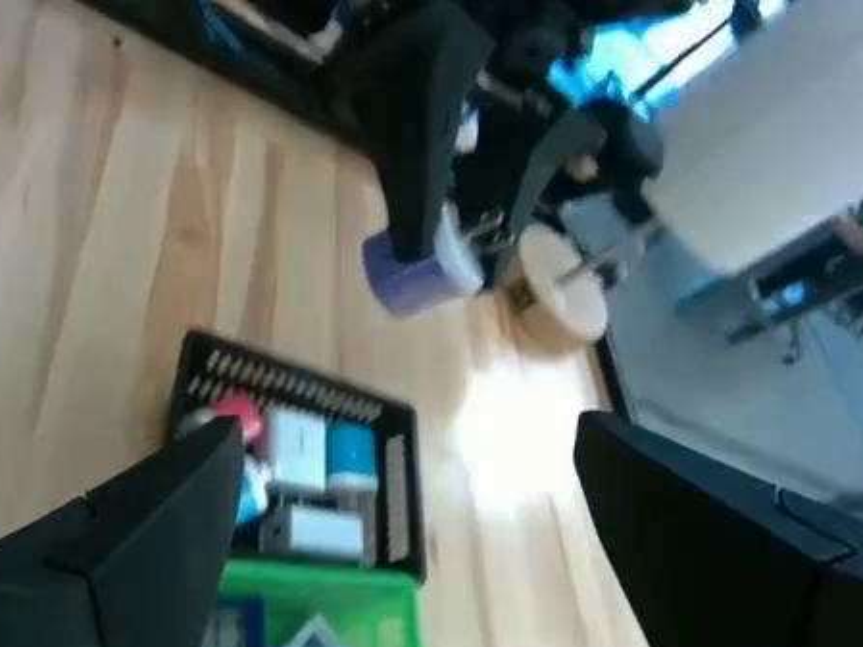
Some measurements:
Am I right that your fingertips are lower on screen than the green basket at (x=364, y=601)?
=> No.
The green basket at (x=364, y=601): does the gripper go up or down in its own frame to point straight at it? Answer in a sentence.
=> You'd move down.
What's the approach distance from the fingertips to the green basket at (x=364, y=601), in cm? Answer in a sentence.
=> That'd be 17.0 cm.
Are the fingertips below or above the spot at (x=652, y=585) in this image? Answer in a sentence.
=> In the image, the fingertips are above the spot at (x=652, y=585).
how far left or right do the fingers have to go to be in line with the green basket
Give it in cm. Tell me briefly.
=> For the green basket: 1.3 cm to the left.
